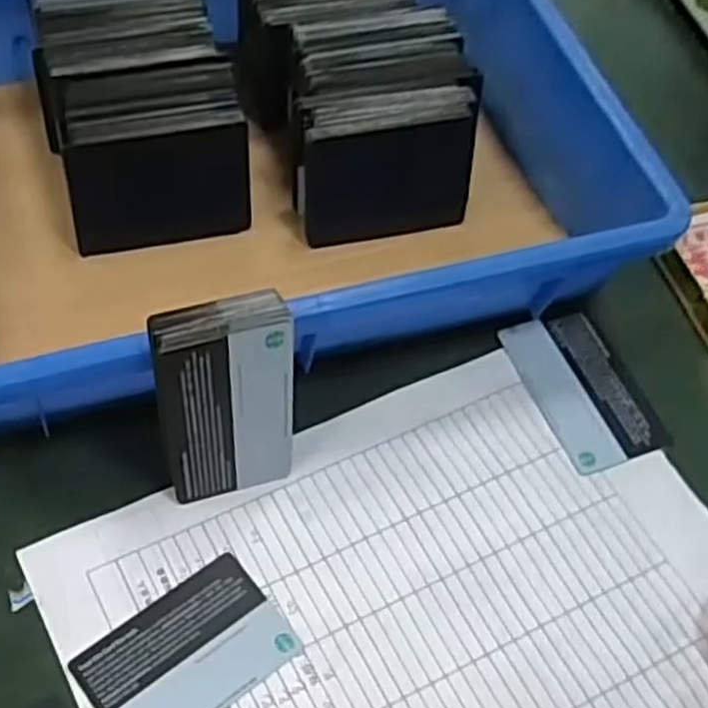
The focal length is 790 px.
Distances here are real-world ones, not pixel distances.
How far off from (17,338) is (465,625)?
0.244 metres

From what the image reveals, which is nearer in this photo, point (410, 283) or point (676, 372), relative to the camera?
point (410, 283)

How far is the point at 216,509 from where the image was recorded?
0.343 metres

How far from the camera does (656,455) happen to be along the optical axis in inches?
15.94

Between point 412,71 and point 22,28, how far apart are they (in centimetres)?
20.7

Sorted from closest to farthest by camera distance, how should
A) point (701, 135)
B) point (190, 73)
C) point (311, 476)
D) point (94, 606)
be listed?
point (94, 606)
point (311, 476)
point (190, 73)
point (701, 135)

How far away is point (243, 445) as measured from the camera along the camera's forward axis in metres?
0.336

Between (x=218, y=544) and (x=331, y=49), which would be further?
(x=331, y=49)

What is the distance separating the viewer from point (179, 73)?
16.12 inches

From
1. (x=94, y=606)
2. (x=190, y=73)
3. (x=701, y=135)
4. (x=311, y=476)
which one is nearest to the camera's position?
(x=94, y=606)

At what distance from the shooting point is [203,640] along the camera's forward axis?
0.310 m

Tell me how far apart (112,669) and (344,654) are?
0.097m

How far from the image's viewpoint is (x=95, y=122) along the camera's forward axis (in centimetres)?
38.5

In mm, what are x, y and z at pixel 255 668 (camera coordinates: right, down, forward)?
(-40, 130, 308)

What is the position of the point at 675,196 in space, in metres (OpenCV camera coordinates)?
(0.140, -0.065, 0.409)

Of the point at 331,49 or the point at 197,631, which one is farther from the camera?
the point at 331,49

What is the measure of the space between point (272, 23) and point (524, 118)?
0.145 meters

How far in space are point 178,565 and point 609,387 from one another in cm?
23.1

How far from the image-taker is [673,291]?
465 mm

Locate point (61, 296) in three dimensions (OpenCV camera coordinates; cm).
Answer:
(-14.5, -2.8, 38.3)

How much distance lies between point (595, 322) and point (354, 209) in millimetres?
136

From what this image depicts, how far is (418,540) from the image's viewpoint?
0.355m

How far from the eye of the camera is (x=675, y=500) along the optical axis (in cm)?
39.5
